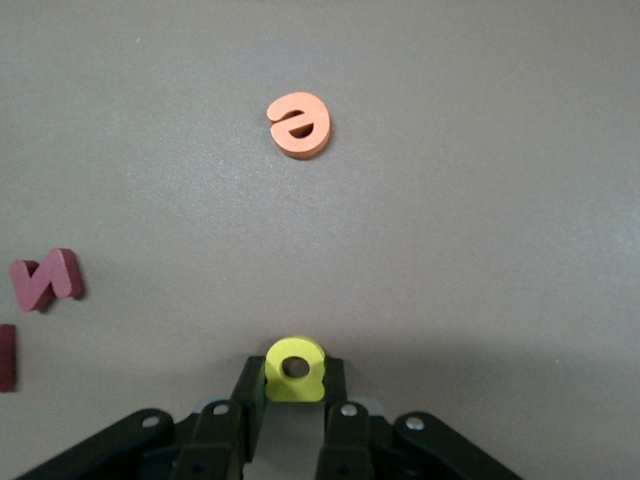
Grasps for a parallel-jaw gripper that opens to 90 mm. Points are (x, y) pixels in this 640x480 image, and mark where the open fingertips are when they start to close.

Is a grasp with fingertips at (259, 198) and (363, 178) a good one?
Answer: No

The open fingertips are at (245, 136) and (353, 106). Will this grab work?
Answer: Yes

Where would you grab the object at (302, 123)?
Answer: [[249, 144], [352, 112]]

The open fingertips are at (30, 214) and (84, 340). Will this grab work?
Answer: Yes

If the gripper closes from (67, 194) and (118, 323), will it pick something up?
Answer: No

